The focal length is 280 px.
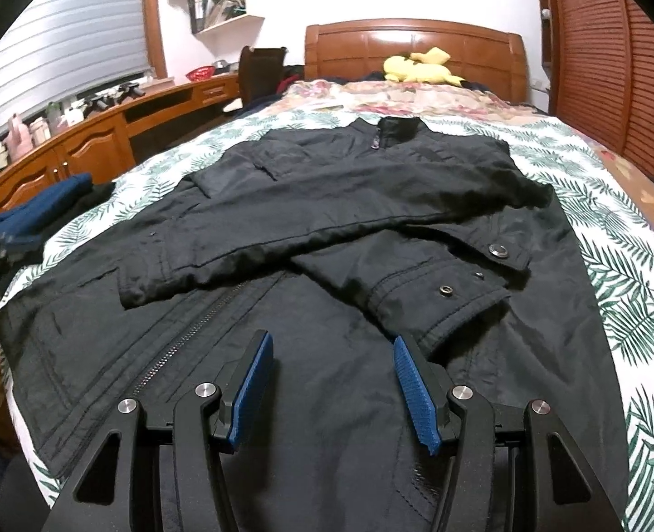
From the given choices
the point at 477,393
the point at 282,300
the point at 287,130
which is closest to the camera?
the point at 477,393

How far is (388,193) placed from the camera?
233 mm

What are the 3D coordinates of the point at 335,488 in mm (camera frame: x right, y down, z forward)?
(2, 81, 78)

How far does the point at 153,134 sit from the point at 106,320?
146.8 centimetres

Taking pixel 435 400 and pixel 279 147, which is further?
pixel 279 147

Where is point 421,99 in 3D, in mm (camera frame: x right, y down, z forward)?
(449, -798, 1109)

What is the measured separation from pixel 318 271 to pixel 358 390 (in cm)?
8.8

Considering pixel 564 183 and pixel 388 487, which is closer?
pixel 388 487

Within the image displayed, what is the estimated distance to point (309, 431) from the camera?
0.100m

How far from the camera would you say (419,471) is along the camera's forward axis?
0.080m

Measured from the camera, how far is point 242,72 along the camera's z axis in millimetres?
1084

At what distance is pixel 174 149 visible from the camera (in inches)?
27.99

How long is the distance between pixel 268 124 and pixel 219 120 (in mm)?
973

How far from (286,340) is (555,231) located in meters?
0.261

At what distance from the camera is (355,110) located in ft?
2.843

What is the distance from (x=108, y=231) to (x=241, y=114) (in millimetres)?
1065

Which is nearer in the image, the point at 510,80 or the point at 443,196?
the point at 443,196

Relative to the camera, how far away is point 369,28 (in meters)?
1.314

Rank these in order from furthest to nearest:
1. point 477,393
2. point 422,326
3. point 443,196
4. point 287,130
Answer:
point 287,130 > point 443,196 > point 422,326 > point 477,393

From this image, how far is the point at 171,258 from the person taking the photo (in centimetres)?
19.6

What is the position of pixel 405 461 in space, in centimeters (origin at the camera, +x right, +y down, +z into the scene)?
(3.0, 7.5, 8.4)

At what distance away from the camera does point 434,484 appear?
75 millimetres

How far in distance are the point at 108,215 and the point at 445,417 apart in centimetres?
54.8
